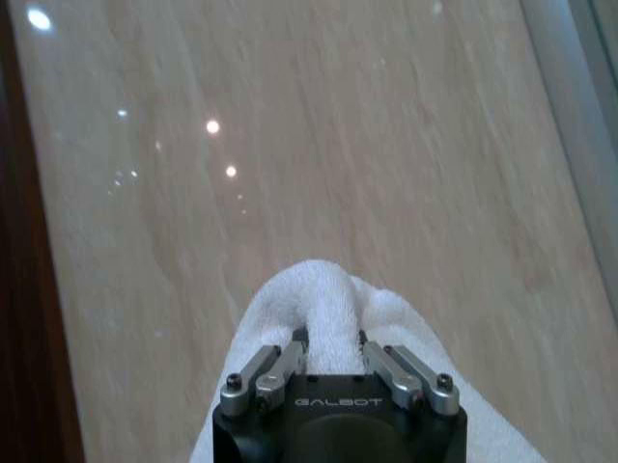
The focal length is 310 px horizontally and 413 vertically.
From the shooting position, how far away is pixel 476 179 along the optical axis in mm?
298

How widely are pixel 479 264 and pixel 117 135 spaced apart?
1.126ft

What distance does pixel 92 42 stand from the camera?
0.283 metres

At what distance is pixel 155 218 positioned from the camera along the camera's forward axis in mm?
273

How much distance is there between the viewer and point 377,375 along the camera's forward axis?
14.9 centimetres

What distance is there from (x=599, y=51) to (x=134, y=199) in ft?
1.411

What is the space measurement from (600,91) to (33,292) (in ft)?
1.655

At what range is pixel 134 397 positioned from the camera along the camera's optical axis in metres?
0.258

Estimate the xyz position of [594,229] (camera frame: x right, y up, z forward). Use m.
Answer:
(0.268, 0.004, 0.294)

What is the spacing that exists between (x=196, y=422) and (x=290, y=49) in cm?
26.5

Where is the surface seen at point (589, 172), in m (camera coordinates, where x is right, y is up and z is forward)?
(0.259, 0.044, 0.290)

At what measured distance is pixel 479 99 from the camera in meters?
0.306

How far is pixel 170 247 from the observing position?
0.891 ft

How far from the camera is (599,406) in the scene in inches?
11.07

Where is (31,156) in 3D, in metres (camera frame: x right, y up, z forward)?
(-0.244, 0.051, 0.267)

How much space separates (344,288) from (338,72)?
0.570 ft

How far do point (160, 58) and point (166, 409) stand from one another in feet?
0.771

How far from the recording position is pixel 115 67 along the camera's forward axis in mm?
283
